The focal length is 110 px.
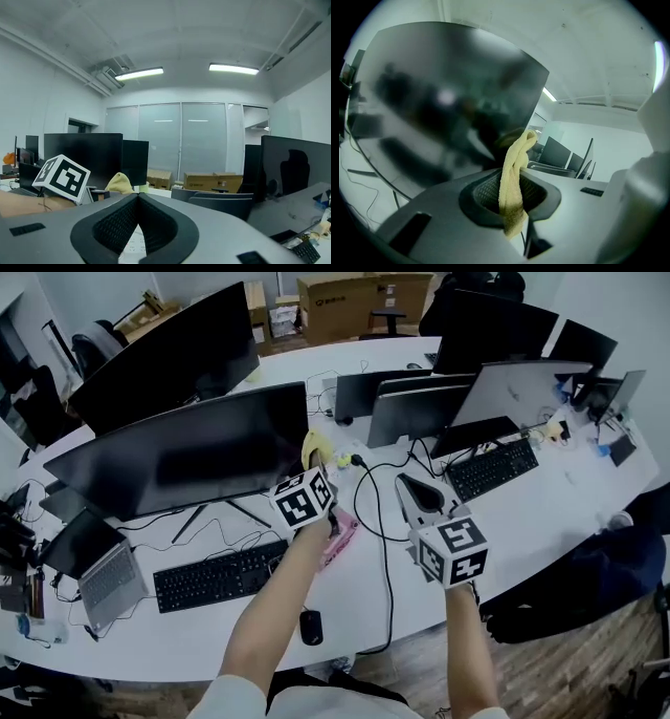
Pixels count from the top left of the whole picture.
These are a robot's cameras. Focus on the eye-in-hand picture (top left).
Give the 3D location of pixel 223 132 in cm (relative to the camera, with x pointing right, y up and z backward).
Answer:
(150.2, 1.6, -265.2)

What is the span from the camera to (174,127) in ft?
9.189

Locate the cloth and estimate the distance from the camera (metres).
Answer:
[118, 183], 0.257 metres

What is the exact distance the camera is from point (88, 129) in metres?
2.931

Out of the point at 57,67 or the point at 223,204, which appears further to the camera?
the point at 57,67

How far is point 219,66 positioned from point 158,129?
204.1 cm

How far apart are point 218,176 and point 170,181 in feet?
3.458

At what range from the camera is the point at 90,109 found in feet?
8.839

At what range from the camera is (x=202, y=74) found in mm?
2906

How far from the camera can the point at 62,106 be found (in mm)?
1743

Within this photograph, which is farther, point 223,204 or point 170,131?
point 170,131

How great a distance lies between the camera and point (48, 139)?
14.31 inches

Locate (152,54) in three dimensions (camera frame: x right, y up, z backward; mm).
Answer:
(-270, 2169, -2611)

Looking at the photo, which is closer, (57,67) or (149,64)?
(57,67)

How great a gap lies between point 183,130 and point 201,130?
0.444m

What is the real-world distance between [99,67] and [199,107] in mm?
3143

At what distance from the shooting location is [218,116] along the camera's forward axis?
107.07 inches

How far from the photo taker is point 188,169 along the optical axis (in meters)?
2.624
